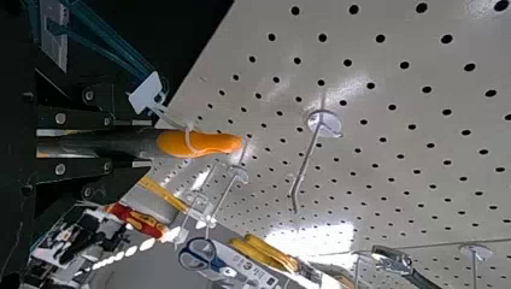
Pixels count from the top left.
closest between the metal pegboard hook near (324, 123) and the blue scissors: metal pegboard hook
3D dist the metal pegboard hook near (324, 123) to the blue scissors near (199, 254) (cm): 36.9
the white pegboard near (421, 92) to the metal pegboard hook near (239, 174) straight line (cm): 25.2
